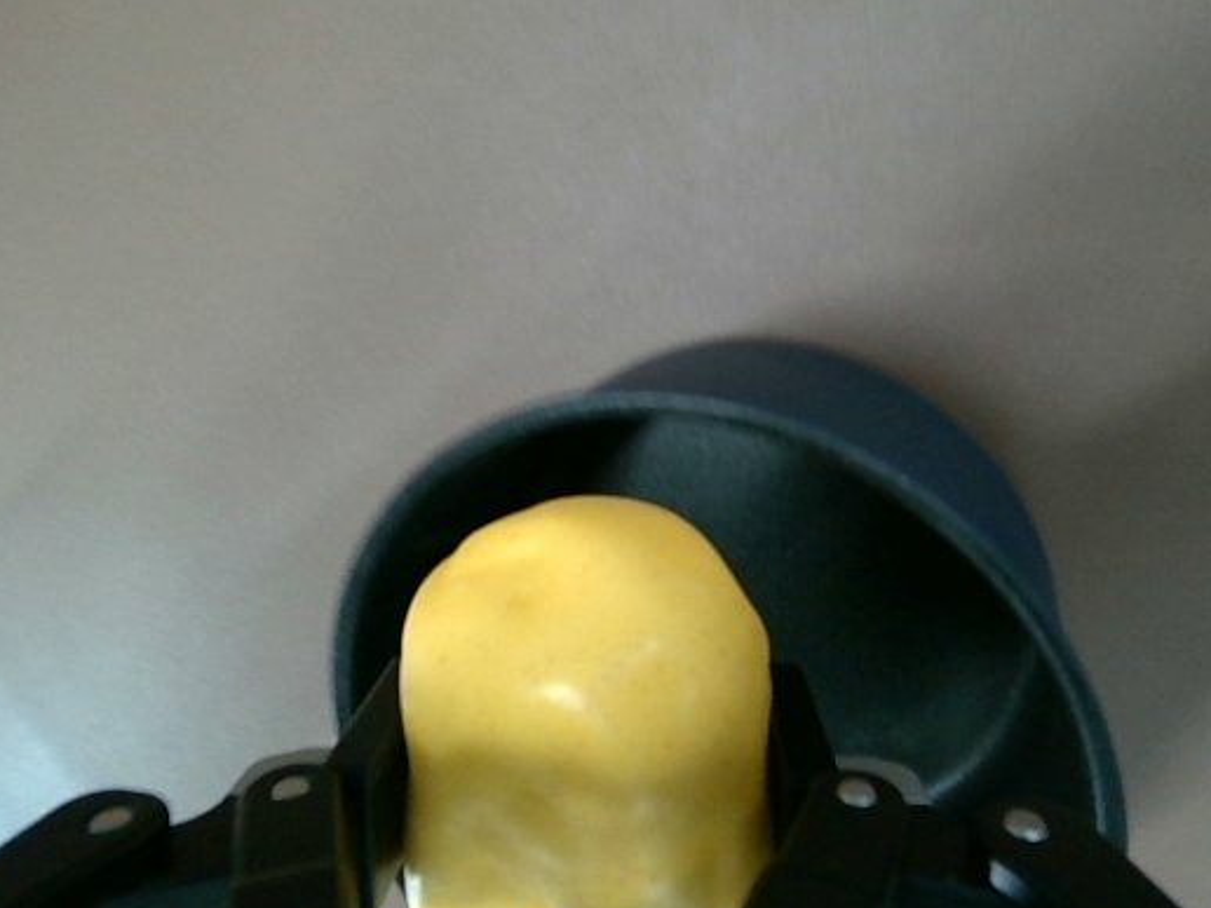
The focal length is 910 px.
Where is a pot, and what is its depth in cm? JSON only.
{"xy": [939, 580], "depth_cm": 23.7}
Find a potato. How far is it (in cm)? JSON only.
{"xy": [583, 712], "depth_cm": 11.4}
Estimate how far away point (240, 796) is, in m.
0.112
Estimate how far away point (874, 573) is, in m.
0.242
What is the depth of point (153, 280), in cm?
31.4
